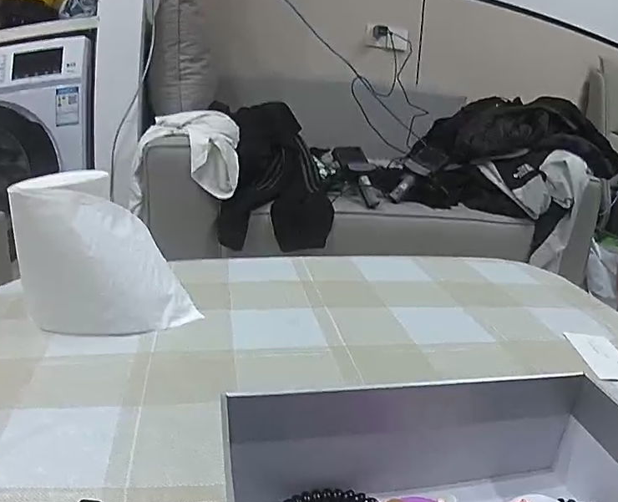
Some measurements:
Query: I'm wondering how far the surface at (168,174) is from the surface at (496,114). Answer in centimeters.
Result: 103.3 cm
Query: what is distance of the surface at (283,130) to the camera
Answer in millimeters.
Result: 1494 mm
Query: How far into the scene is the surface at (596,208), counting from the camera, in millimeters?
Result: 1467 mm
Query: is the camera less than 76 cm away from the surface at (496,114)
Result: no
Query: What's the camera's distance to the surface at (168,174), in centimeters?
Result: 119.6 cm
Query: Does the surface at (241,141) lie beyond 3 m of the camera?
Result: no
